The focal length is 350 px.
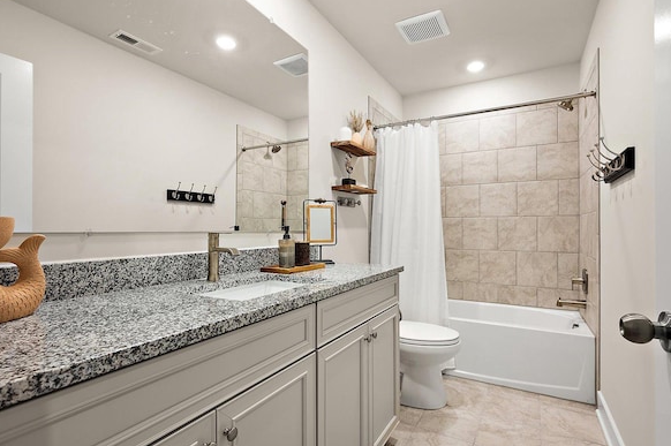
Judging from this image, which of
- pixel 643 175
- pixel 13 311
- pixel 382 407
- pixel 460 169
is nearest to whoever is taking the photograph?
pixel 13 311

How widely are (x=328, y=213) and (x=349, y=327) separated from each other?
925mm

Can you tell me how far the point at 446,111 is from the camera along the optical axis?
11.3 feet

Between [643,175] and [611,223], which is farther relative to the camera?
[611,223]

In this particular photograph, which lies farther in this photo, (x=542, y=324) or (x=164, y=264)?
(x=542, y=324)

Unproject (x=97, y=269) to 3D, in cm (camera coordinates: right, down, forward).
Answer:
(-77, 15, 116)

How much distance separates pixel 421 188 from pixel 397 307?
3.76ft

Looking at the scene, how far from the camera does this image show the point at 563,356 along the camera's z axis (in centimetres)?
233

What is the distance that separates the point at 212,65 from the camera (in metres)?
1.59

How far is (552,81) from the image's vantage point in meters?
3.02

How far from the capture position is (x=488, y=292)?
3.22 meters

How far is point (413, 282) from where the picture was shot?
2.66 metres

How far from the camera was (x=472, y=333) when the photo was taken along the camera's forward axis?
8.72 feet

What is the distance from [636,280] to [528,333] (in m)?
1.17

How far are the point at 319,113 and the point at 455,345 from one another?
66.6 inches

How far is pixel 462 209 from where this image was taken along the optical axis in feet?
11.0

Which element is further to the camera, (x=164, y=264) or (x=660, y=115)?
(x=164, y=264)

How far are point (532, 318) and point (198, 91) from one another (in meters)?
3.01

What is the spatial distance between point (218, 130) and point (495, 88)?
2708 mm

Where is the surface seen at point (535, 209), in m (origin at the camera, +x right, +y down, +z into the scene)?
(1.76, -0.12, 3.04)

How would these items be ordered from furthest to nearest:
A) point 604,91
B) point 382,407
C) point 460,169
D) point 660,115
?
point 460,169, point 604,91, point 382,407, point 660,115

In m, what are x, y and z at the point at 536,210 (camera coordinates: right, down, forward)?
(1.76, -0.11, 3.04)

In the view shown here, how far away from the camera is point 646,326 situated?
569 mm
